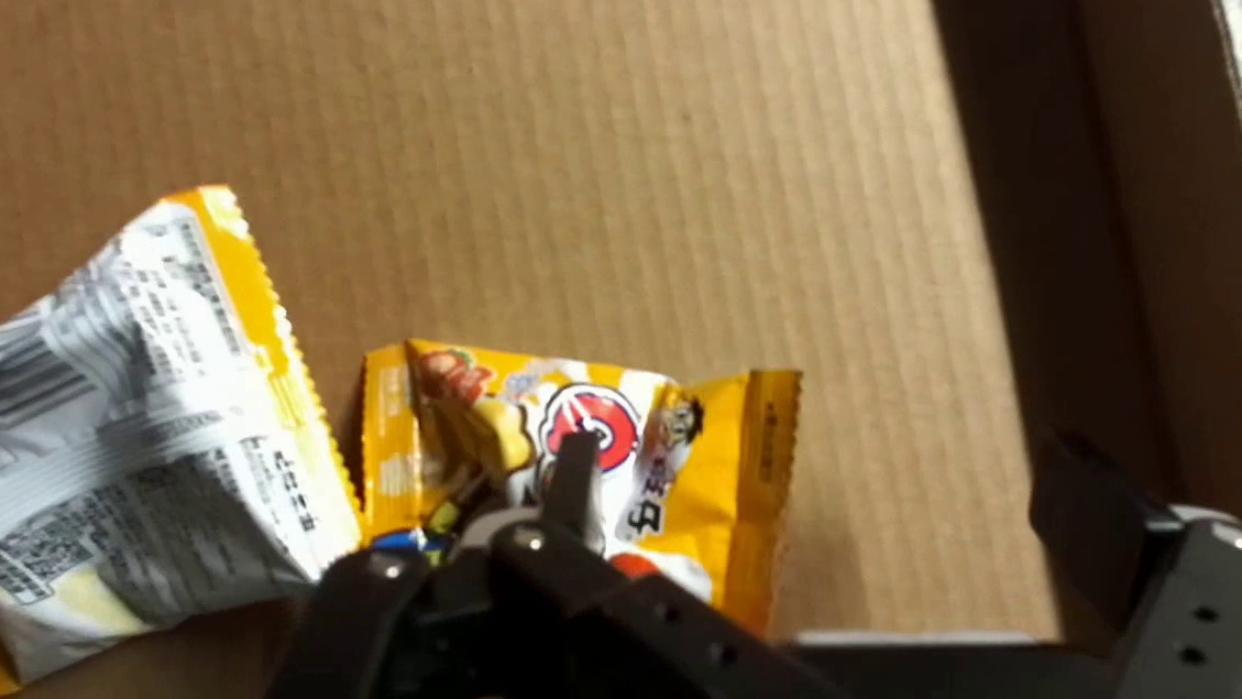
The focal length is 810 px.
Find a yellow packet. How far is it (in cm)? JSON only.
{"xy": [474, 411], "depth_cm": 18.2}
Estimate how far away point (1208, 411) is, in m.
0.186
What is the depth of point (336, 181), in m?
0.204
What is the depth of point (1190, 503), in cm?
19.7
